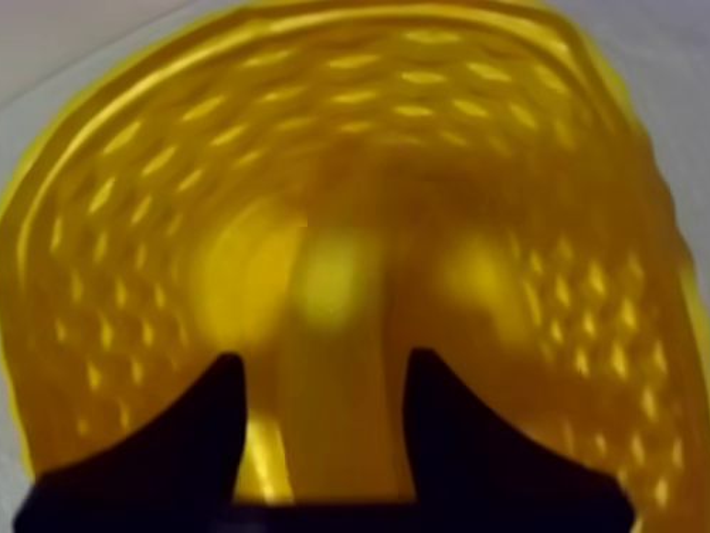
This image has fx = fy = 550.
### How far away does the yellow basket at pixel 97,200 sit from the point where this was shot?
The depth is 16.5 centimetres.

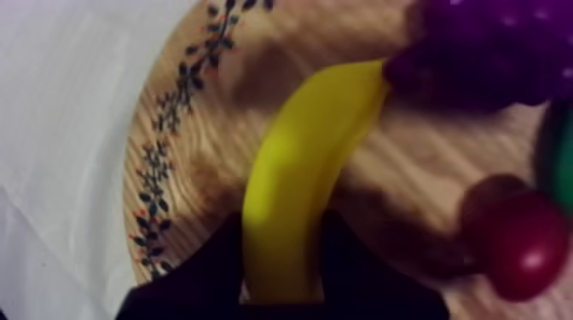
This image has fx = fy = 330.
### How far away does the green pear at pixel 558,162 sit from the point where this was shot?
The depth is 11.3 centimetres.

